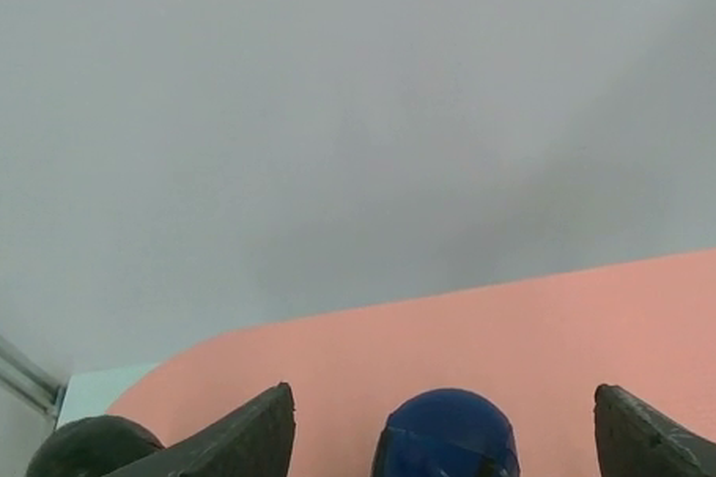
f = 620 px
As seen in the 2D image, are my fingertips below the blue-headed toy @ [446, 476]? No.
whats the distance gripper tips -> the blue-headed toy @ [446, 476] The fingertips are 0.021 m from the blue-headed toy @ [446, 476].
